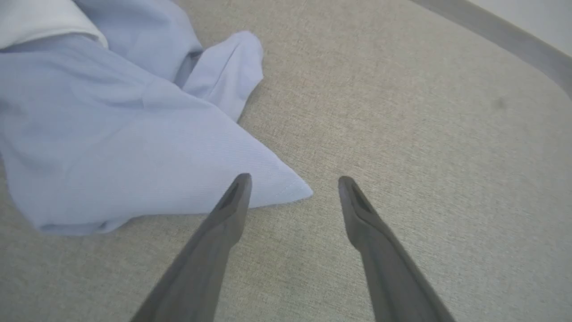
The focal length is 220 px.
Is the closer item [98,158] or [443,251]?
[98,158]

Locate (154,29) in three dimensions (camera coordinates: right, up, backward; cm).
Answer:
(-9.1, 9.0, -14.9)

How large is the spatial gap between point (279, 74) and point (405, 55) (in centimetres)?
14.2

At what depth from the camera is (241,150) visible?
5.48 inches

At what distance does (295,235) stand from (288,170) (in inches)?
2.09

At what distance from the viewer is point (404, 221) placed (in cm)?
17.9

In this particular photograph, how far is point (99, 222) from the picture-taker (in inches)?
5.08

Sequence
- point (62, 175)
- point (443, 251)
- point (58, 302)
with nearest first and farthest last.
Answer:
point (62, 175) < point (58, 302) < point (443, 251)

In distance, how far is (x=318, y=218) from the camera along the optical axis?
0.550 feet

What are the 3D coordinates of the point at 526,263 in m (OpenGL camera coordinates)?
(0.220, -0.095, -0.191)

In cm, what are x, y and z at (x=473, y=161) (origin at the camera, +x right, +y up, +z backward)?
(17.9, -0.1, -20.8)

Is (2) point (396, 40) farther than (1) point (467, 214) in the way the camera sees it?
Yes

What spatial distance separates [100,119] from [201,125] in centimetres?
6.1

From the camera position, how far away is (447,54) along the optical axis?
0.249 meters

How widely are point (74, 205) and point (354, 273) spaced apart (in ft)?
0.604

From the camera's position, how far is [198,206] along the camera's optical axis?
0.137 m

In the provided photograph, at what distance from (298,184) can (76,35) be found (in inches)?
6.78

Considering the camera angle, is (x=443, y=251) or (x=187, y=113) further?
(x=443, y=251)

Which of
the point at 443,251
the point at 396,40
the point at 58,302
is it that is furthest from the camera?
the point at 396,40

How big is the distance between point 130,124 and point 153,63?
4.5 cm

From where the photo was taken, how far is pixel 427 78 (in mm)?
229

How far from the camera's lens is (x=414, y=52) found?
0.780ft

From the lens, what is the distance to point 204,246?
6.9cm
